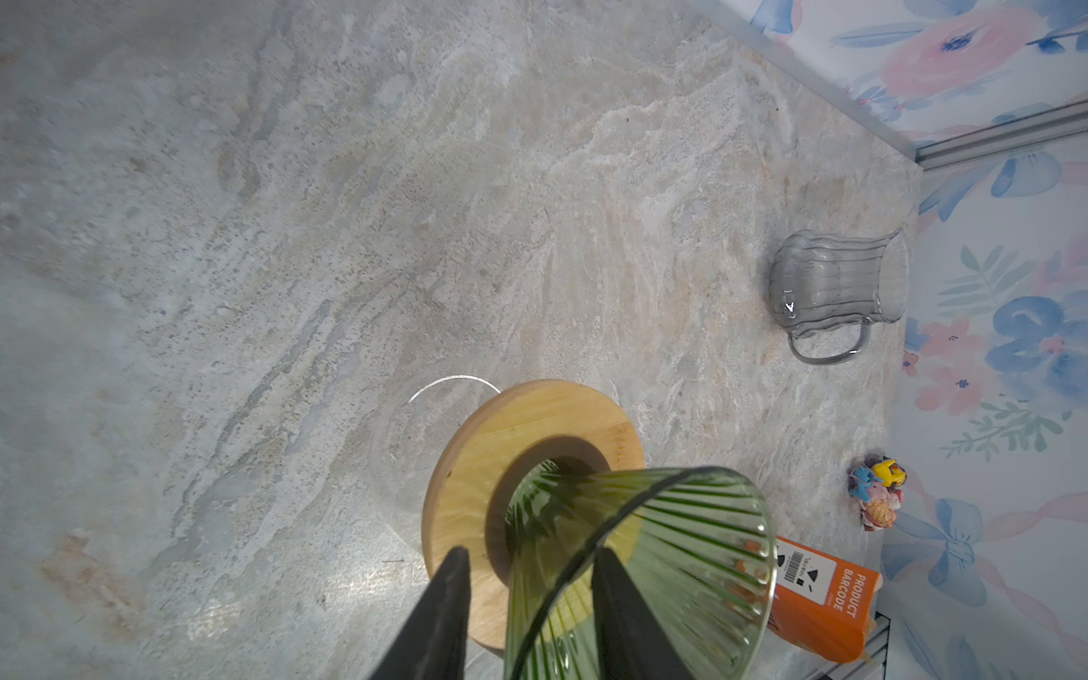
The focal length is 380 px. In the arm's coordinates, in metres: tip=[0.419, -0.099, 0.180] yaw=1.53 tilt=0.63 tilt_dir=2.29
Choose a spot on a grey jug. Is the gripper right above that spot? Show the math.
Grey jug: pixel (836, 282)
Spot straight below the gripper: (470, 495)
Gap right in the picture ≈ 0.381 m
Gap up in the picture ≈ 0.096 m
Picture right, in the arm's axes = (cos(yaw), sin(yaw)) = (cos(1.53), sin(1.53)) = (0.041, 0.999)
Picture up, in the arm's axes = (-sin(yaw), cos(yaw)) = (-0.999, 0.041)
Move = gap right × picture right + gap up × picture up = 0.381 × (0.041, 0.999) + 0.096 × (-0.999, 0.041) = (-0.080, 0.385) m
Target = tip + move = (0.419, -0.099) + (-0.080, 0.385) = (0.339, 0.286) m
Length of the move = √((-0.080)² + 0.385²) = 0.393 m
Lined up (within 0.02 m)? 0.393 ≥ 0.02, so no
